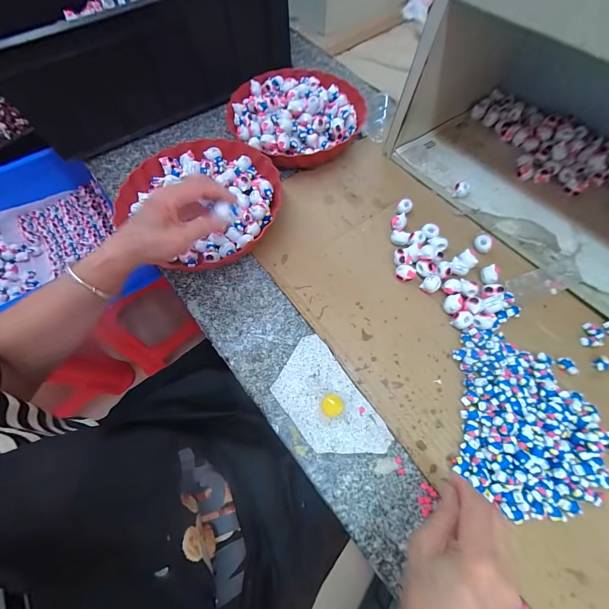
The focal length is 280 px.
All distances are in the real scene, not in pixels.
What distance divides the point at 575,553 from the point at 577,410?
0.142 metres

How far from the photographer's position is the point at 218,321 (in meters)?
0.392

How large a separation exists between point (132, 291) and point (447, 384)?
70.3 centimetres

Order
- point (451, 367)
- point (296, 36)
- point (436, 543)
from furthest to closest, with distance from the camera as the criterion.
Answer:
point (296, 36) → point (451, 367) → point (436, 543)

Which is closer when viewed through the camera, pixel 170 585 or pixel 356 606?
pixel 170 585

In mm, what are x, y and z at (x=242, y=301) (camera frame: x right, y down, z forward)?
(-90, -4, 404)

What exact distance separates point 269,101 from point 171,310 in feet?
3.416

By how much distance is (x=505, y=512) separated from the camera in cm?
28.7

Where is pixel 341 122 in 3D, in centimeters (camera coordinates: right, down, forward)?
(6.5, -32.0, 49.1)

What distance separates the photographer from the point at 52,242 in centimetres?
71.3

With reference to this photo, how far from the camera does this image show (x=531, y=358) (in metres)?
0.348

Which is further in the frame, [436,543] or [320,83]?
[320,83]

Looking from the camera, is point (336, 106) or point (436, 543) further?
point (336, 106)

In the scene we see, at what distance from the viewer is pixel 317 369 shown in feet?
1.169

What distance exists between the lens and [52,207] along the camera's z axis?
75.1 centimetres

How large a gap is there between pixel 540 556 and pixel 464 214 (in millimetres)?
429

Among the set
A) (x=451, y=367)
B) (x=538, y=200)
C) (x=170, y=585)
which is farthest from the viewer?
(x=538, y=200)

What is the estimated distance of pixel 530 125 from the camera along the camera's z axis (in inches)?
19.66

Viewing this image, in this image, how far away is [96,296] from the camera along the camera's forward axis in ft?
0.987

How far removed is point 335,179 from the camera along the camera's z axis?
1.588 feet

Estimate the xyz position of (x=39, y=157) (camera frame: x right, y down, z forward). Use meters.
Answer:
(-0.683, -0.378, 0.721)

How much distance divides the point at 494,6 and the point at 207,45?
1.966ft

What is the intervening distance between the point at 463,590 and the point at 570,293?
0.386m
